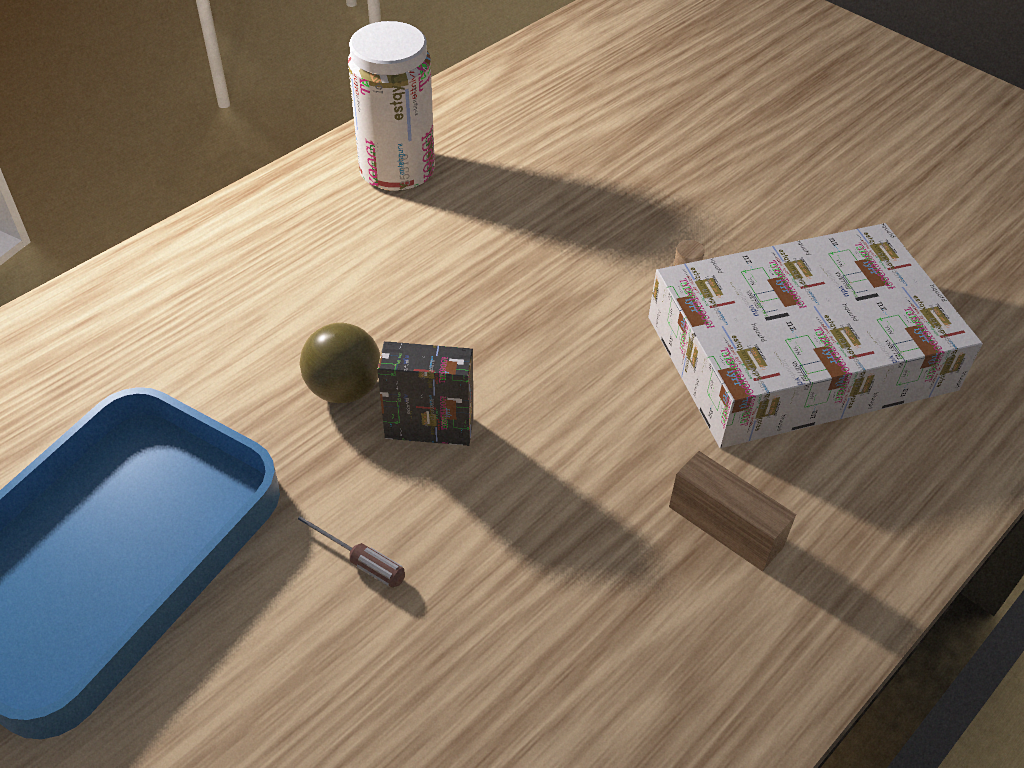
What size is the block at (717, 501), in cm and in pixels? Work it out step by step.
Actual size ≈ 9.4 cm
Edge pixels: (676, 474), (783, 545)
Apparent size = √((783 - 676)² + (545 - 474)²) = 128 px
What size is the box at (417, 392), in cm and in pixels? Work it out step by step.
Actual size ≈ 7.2 cm
Edge pixels: (379, 389), (472, 397)
Apparent size = √((472 - 379)² + (397 - 389)²) = 93 px
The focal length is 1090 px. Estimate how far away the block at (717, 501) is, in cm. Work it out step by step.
Distance from the camera = focal length · actual size / apparent size = 1090 · 9.4 / 128 = 80.0 cm
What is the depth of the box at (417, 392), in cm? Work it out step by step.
Distance from the camera = focal length · actual size / apparent size = 1090 · 7.2 / 93 = 84.4 cm
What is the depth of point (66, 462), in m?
0.85
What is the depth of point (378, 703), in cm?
74.1
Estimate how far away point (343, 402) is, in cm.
89.3
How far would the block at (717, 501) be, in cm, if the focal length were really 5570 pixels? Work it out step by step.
Distance from the camera = focal length · actual size / apparent size = 5570 · 9.4 / 128 = 409.0 cm
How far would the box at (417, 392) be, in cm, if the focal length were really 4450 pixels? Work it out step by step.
Distance from the camera = focal length · actual size / apparent size = 4450 · 7.2 / 93 = 344.5 cm
